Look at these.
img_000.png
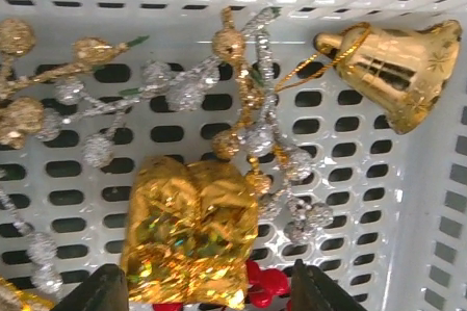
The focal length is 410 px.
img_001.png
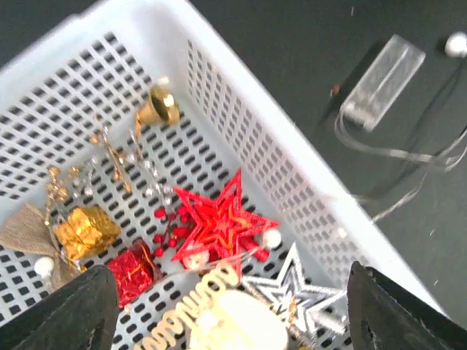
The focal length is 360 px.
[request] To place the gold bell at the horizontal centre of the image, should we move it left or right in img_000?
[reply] left
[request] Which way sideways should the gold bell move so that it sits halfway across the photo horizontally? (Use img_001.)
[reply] right
